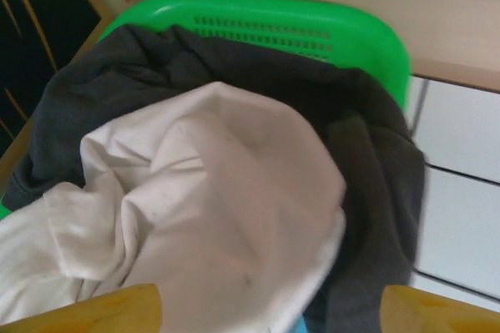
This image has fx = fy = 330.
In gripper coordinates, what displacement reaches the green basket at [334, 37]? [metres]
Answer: Right: 0.054 metres; up: 0.058 metres; forward: 0.227 metres
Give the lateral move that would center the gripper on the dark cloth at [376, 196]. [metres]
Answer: Right: 0.053 metres
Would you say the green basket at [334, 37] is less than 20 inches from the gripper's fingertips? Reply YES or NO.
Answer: YES
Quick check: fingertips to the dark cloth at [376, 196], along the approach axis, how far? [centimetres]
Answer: ~7.3 centimetres
